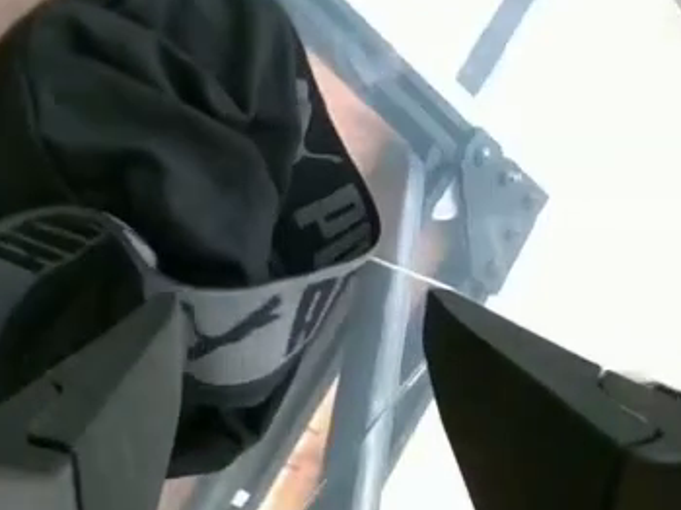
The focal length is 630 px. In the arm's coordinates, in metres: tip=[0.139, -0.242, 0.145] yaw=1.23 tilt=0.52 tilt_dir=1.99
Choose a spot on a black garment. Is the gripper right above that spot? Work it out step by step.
Black garment: at (144, 109)
Spot straight below the gripper: (194, 272)
Error right in the picture ≈ -0.010 m
Error up in the picture ≈ 0.046 m
Picture right, in the arm's axes = (cos(yaw), sin(yaw)) = (cos(1.23), sin(1.23)) = (0.334, 0.942)
Picture up, in the arm's axes = (-sin(yaw), cos(yaw)) = (-0.942, 0.334)
Move = error right × picture right + error up × picture up = -0.010 × (0.334, 0.942) + 0.046 × (-0.942, 0.334) = (-0.047, 0.006) m
Goal = tip + move = (0.139, -0.242) + (-0.047, 0.006) = (0.092, -0.236) m
Length of the move = √((-0.047)² + 0.006²) = 0.047 m
Lined up (within 0.02 m)? 0.047 ≥ 0.02, so no
